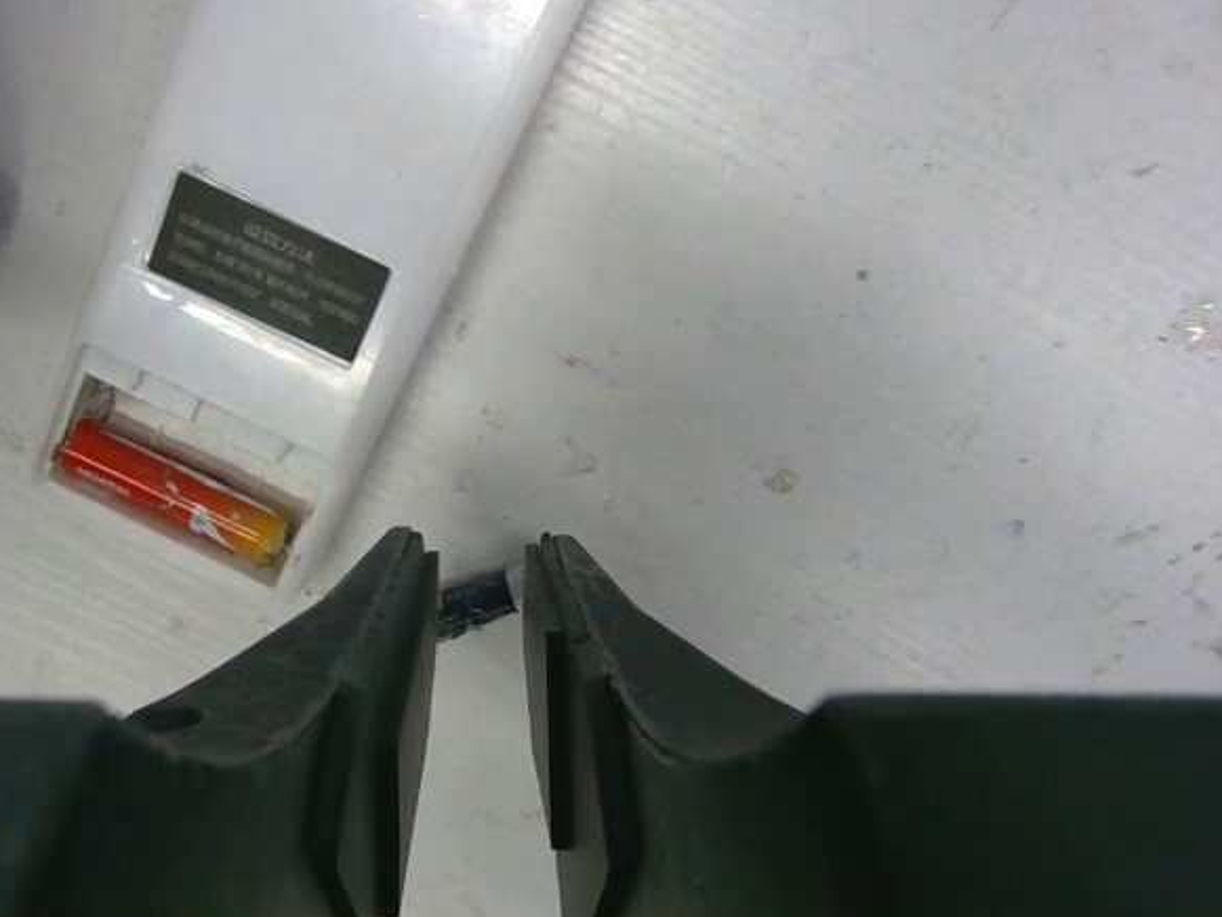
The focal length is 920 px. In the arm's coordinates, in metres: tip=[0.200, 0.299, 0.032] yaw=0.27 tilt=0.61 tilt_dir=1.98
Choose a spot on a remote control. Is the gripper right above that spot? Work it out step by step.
Remote control: at (306, 247)
Spot straight below the gripper: (491, 495)
Offset right in the image ~ -0.028 m
Offset up in the image ~ 0.047 m
Image right, in the arm's axes = (cos(yaw), sin(yaw)) = (cos(0.27), sin(0.27)) = (0.964, 0.267)
Image up, in the arm's axes = (-sin(yaw), cos(yaw)) = (-0.267, 0.964)
Move = offset right * image right + offset up * image up = -0.028 * (0.964, 0.267) + 0.047 * (-0.267, 0.964) = (-0.040, 0.038) m
Target = tip + move = (0.200, 0.299) + (-0.040, 0.038) = (0.160, 0.337) m
Distance to move = sqrt((-0.040)**2 + 0.038**2) = 0.055 m
Lined up (within 0.02 m)? 0.055 >= 0.02, so no
